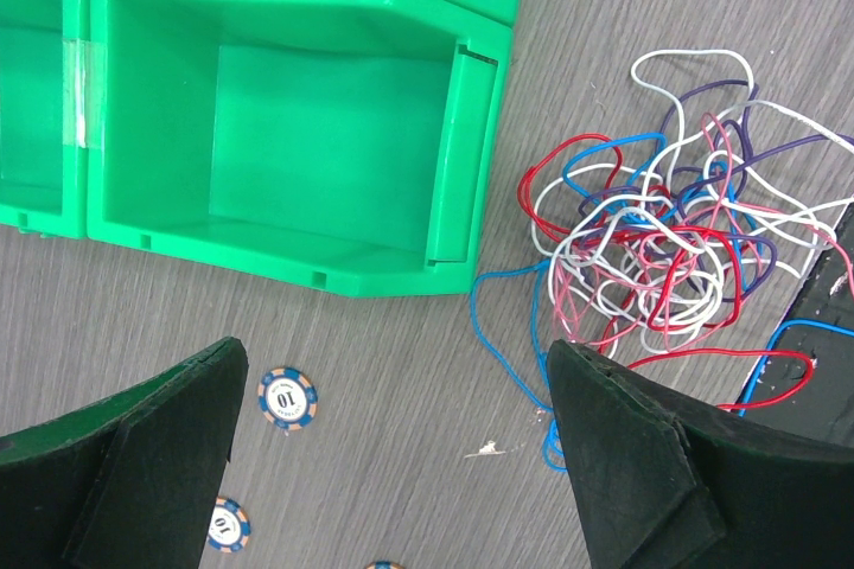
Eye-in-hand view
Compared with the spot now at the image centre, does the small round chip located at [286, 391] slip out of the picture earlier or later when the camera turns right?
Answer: earlier
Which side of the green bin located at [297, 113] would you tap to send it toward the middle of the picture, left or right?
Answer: left
